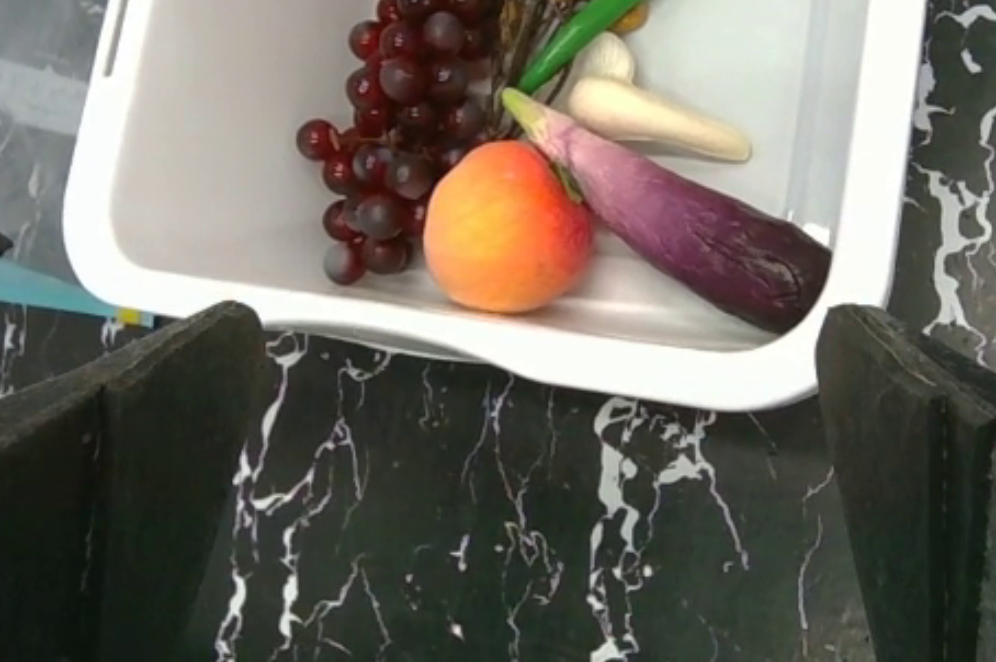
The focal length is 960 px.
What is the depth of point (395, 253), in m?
0.440
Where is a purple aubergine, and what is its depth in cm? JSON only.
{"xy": [733, 253], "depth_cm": 37.0}
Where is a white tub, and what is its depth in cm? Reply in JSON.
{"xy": [777, 40], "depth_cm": 42.3}
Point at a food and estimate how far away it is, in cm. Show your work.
Pixel: (507, 220)
Edges: (450, 172), (553, 297)
Size in pixels = √((553 - 450)² + (297 - 172)²) = 162 px
Actual size ≈ 6.7 cm
Distance from the camera = focal length × actual size / size in pixels = 960 × 6.7 / 162 = 39.7 cm
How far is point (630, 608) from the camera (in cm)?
40.5
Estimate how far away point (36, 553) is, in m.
0.086
